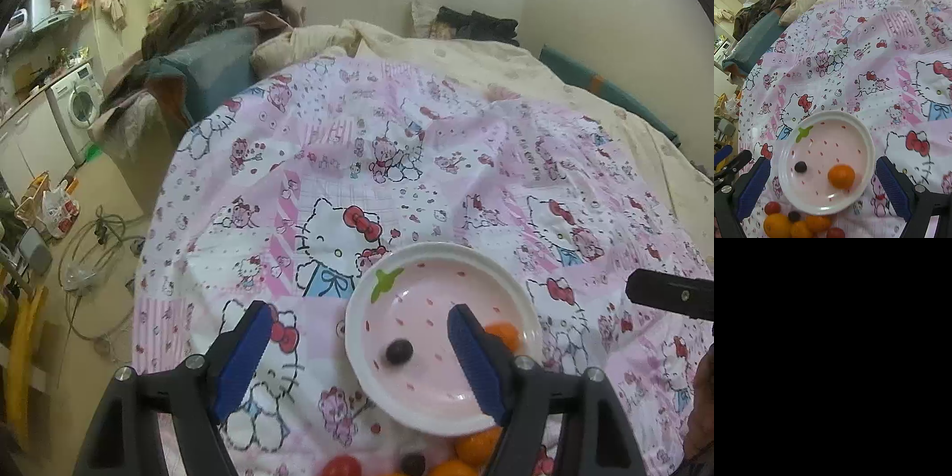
How far is the orange near (841, 176) from pixel (888, 155)? About 0.081 m
Tell me the distance from the viewpoint to the plate near (867, 141). About 0.242 m
Which is nearer in depth, pixel (717, 108) or pixel (739, 91)? Pixel (717, 108)
Find the distance between pixel (789, 218) and the plate near (867, 141). About 0.210 m
